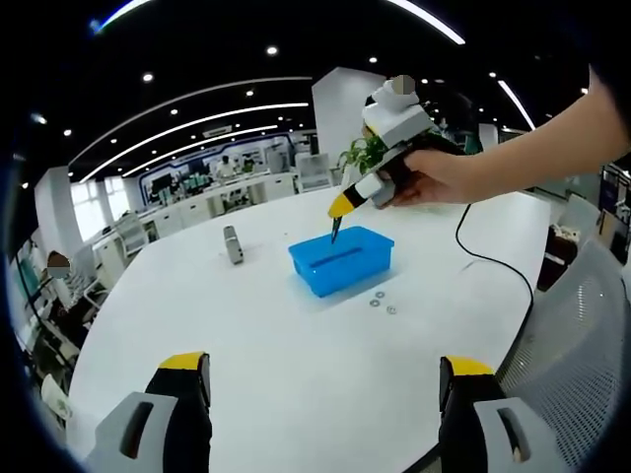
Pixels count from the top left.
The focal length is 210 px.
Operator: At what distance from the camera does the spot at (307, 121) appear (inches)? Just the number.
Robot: 182.4
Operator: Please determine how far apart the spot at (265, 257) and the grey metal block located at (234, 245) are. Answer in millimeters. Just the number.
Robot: 82
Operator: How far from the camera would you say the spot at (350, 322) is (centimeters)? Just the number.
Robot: 27.8
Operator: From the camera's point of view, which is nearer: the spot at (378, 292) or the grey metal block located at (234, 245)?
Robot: spot at (378, 292)
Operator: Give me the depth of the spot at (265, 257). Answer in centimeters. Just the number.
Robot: 48.6
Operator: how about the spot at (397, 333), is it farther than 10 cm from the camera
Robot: yes
